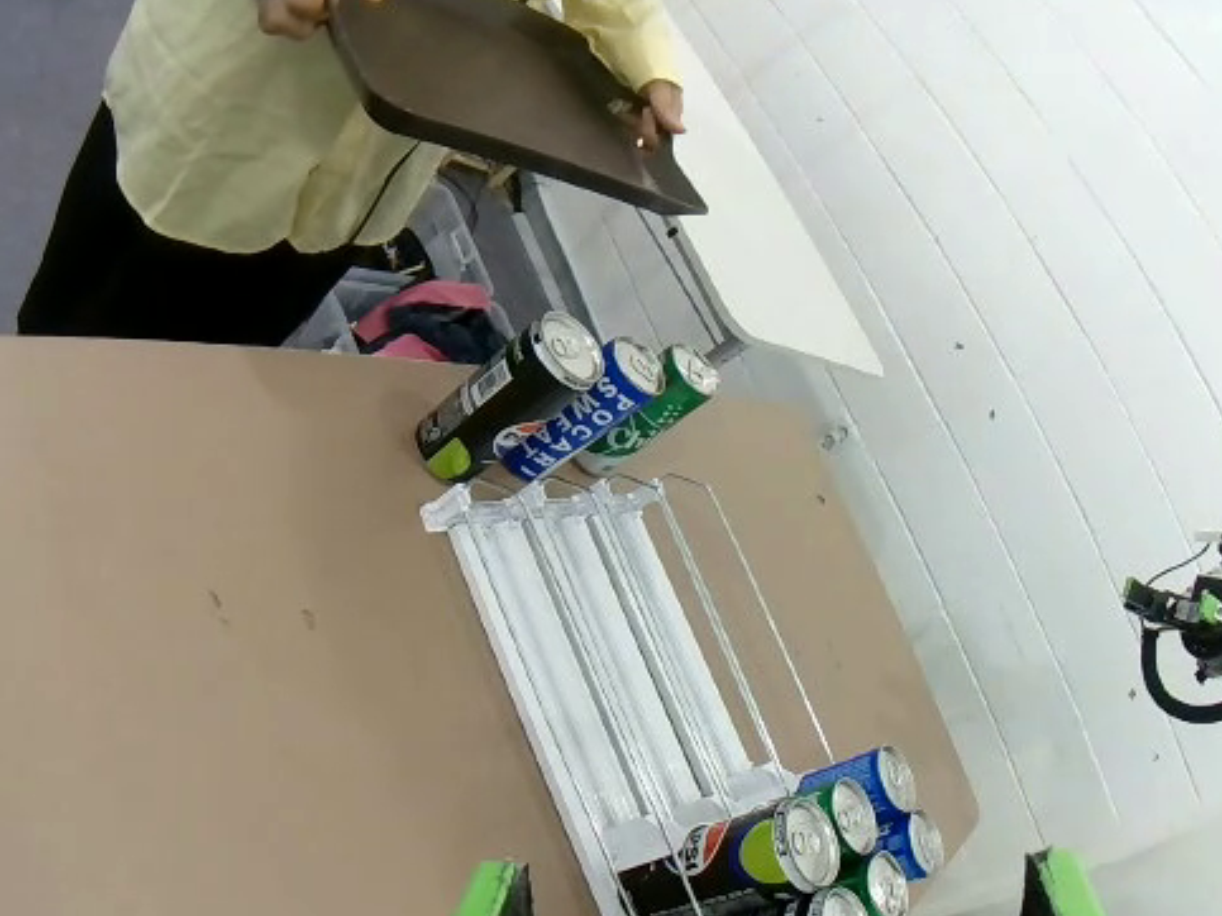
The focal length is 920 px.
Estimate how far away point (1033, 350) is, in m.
1.813
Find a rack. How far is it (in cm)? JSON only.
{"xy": [646, 750], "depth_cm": 65.6}
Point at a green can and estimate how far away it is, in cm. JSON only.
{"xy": [689, 375], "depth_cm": 67.7}
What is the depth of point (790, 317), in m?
1.314
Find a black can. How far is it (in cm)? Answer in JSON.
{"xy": [775, 851], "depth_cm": 49.1}
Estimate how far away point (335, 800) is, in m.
0.461
